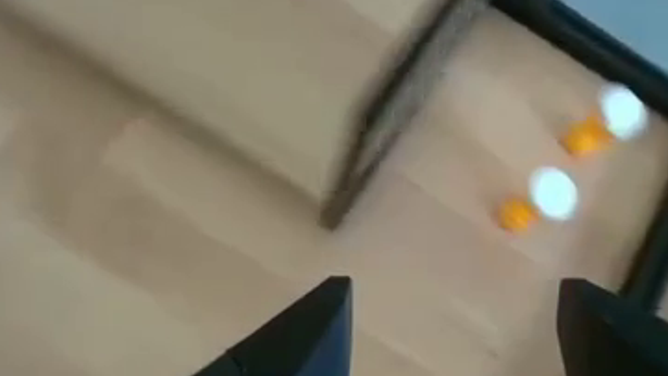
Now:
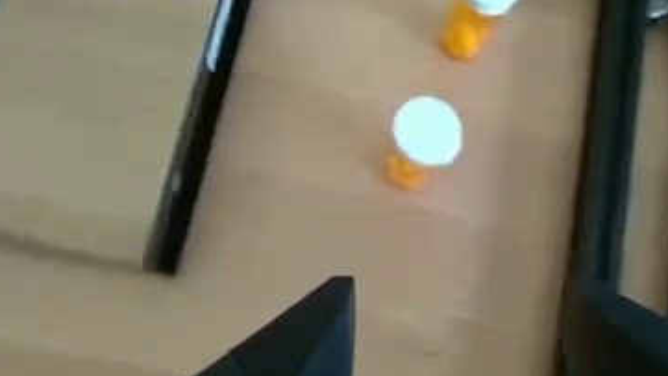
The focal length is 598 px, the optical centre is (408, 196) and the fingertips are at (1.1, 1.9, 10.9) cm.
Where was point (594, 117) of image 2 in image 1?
[658, 228]
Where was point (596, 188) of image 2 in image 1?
[644, 277]
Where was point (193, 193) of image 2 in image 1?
[367, 174]
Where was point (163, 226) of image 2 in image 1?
[336, 177]
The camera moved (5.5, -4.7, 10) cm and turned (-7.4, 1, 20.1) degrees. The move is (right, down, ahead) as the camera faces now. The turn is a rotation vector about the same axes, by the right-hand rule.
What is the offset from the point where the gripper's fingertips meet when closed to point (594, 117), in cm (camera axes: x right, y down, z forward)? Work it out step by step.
Match in image 1: (658, 228)
Lens distortion: small
With the camera's turn undone = (658, 228) rotated by (7.4, -1, -20.1) degrees = (631, 66)
Disparity in y = 66 - 117 = -51 px
Pixels from centre = 66 - 196 = -130 px
Depth = (focal length · move down - pixels from centre · move ahead) / disparity = (598 · (-4.7) - (-130) · 10) / (-51) = (-2810.6 - (-1300)) / (-51) = -1510.6 / (-51) = 29.6 cm
Right of the camera = (x - centre x) · depth / focal length = (594 - 408) · 29.6 / 598 = 9.2 cm
Down from the camera = (y - centre y) · depth / focal length = (117 - 196) · 29.6 / 598 = -3.9 cm
Offset = (right, down, depth) - fingertips = (9.2, -3.9, 29.6) - (1.1, 1.9, 10.9) = (8.1, -5.8, 18.7) cm
Is that point where the fingertips would close? no
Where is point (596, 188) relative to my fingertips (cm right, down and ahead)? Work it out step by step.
Match in image 1: (644, 277)
Lens distortion: small
With the camera's turn undone = (644, 277) rotated by (7.4, -1, -20.1) degrees = (632, 117)
Disparity in y = 117 - 188 = -71 px
Pixels from centre = 117 - 196 = -79 px
Depth = (focal length · move down - pixels from centre · move ahead) / disparity = (598 · (-4.7) - (-79) · 10) / (-71) = (-2810.6 - (-790)) / (-71) = -2020.6 / (-71) = 28.5 cm
Right of the camera = (x - centre x) · depth / focal length = (596 - 408) · 28.5 / 598 = 9.0 cm
Down from the camera = (y - centre y) · depth / focal length = (188 - 196) · 28.5 / 598 = -0.4 cm
Offset = (right, down, depth) - fingertips = (9.0, -0.4, 28.5) - (1.1, 1.9, 10.9) = (7.9, -2.3, 17.6) cm
Is that point where the fingertips would close? no
